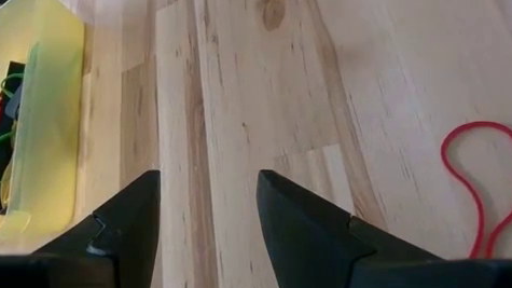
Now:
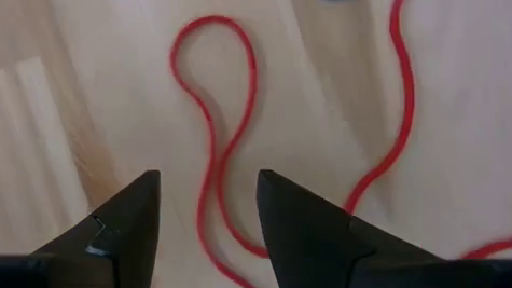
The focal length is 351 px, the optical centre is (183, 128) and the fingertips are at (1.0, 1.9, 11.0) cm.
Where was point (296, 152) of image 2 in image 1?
out of view
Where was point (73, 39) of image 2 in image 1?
[363, 134]
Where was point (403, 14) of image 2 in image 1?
out of view
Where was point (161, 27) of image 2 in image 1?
[432, 128]
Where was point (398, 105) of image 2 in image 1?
out of view
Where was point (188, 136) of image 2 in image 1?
[456, 215]
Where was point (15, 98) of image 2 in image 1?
[320, 169]
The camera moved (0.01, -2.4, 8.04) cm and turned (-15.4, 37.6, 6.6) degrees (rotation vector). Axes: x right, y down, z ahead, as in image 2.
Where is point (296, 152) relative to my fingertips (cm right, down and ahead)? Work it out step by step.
Same point in image 1: out of view, so can't triangulate
Estimated depth ≈ 13.0 cm
Right of the camera = (x - centre x) * depth / focal length = (296 - 183) * 13.0 / 351 = 4.2 cm
Down from the camera = (y - centre y) * depth / focal length = (152 - 128) * 13.0 / 351 = 0.9 cm
Offset = (right, down, depth) - fingertips = (4.2, 0.9, 13.0) - (1.0, 1.9, 11.0) = (3.2, -1.0, 2.0) cm
Would the fingertips close on that exact spot? no
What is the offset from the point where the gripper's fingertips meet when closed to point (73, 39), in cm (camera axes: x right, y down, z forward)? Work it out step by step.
Same point in image 1: (363, 134)
Lens distortion: too large to triangulate
Estimated depth ≈ 13.0 cm
Right of the camera = (x - centre x) * depth / focal length = (73 - 183) * 13.0 / 351 = -4.1 cm
Down from the camera = (y - centre y) * depth / focal length = (39 - 128) * 13.0 / 351 = -3.3 cm
Offset = (right, down, depth) - fingertips = (-4.1, -3.3, 13.0) - (1.0, 1.9, 11.0) = (-5.1, -5.2, 2.0) cm
Would the fingertips close on that exact spot? no
